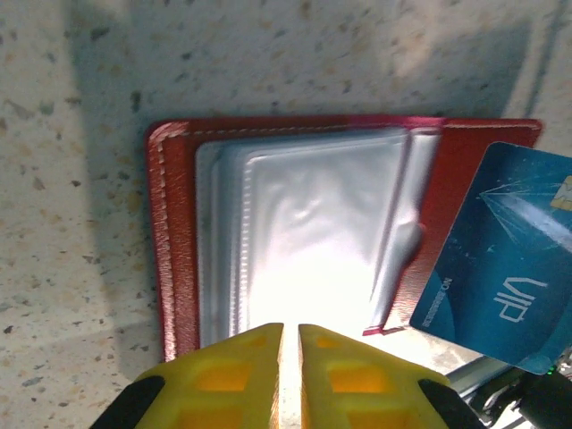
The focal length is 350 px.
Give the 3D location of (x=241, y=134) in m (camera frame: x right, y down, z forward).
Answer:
(-0.011, -0.020, 0.088)

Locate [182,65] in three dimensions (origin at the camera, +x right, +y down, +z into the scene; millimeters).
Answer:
(-23, -34, 79)

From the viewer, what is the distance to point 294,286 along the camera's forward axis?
112 millimetres

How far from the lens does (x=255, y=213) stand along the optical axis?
0.298 feet

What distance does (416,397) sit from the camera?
57mm

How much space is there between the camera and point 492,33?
12.3 cm

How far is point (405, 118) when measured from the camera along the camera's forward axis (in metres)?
0.12

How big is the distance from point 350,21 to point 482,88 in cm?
7.1

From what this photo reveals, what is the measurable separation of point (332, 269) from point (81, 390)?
3.40 inches

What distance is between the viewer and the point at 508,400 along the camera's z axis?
0.36 metres

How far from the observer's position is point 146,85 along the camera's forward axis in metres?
0.08

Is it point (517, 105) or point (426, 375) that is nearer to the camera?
point (426, 375)

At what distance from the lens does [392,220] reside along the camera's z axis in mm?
130

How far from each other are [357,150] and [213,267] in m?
0.05

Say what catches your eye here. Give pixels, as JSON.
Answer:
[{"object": "blue credit card", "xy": [500, 259]}]

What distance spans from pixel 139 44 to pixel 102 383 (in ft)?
0.33

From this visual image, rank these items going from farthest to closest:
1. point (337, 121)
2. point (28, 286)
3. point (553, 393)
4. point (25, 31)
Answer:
1. point (553, 393)
2. point (337, 121)
3. point (28, 286)
4. point (25, 31)
